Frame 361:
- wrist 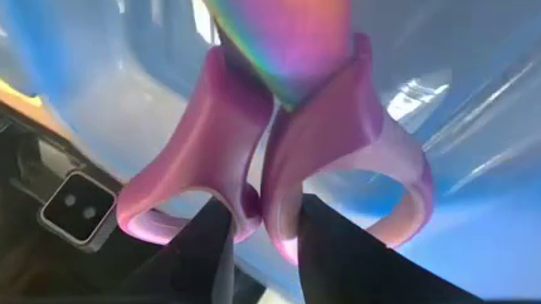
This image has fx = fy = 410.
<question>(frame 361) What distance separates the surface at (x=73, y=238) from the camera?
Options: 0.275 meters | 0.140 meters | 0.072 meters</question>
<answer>0.275 meters</answer>
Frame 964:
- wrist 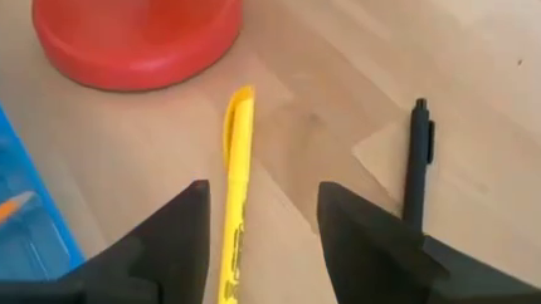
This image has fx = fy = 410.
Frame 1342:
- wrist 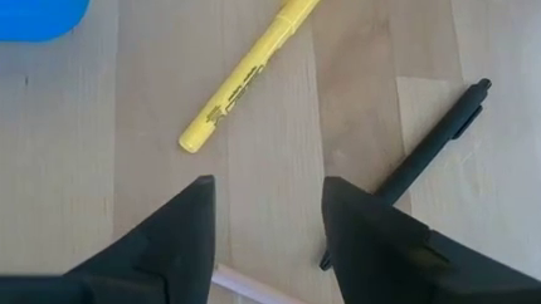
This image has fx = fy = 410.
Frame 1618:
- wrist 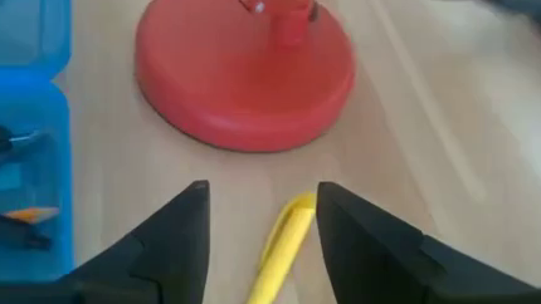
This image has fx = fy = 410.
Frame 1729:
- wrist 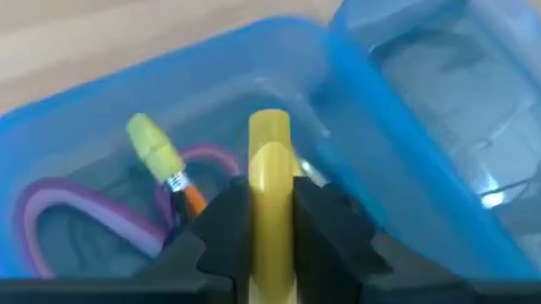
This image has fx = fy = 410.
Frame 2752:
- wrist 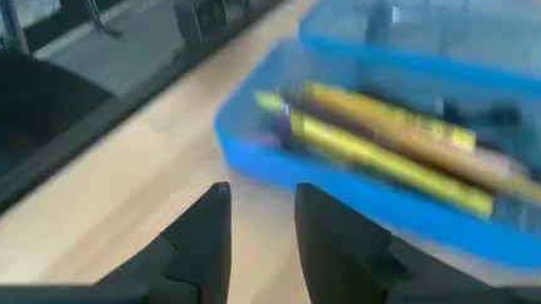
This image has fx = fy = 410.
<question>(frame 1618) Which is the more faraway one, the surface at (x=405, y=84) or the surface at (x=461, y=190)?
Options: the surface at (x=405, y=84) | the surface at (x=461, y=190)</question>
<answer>the surface at (x=405, y=84)</answer>
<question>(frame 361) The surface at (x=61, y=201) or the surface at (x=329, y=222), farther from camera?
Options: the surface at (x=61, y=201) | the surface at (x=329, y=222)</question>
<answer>the surface at (x=61, y=201)</answer>
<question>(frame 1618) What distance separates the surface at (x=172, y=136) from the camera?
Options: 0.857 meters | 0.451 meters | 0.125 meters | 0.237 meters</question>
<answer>0.237 meters</answer>
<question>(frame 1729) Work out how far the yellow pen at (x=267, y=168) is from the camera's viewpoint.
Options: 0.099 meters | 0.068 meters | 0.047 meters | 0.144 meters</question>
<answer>0.099 meters</answer>
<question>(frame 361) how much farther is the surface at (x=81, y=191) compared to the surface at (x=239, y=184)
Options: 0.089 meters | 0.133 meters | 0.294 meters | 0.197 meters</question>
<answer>0.197 meters</answer>
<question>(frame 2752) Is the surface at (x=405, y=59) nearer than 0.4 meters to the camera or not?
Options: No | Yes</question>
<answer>Yes</answer>
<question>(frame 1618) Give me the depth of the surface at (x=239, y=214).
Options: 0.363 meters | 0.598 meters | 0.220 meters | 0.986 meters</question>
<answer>0.220 meters</answer>
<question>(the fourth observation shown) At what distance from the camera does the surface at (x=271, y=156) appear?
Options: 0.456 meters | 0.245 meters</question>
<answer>0.245 meters</answer>
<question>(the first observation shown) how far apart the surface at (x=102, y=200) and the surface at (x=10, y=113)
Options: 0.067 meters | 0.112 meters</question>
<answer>0.112 meters</answer>
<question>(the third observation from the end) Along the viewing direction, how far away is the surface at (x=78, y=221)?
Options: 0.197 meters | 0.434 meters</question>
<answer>0.197 meters</answer>
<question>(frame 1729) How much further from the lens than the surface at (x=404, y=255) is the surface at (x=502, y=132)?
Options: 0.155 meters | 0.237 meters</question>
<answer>0.155 meters</answer>
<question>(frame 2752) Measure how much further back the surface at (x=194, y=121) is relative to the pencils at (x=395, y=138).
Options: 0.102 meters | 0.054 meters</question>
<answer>0.054 meters</answer>
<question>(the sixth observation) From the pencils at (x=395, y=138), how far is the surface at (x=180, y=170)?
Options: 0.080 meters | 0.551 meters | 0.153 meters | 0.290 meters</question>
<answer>0.153 meters</answer>
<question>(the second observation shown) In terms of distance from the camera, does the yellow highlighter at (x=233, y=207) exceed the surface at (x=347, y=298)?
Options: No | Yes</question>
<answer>Yes</answer>
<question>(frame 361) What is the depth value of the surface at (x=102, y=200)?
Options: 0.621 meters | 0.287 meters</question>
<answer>0.287 meters</answer>
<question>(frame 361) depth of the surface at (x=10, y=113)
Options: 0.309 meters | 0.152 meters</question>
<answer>0.309 meters</answer>
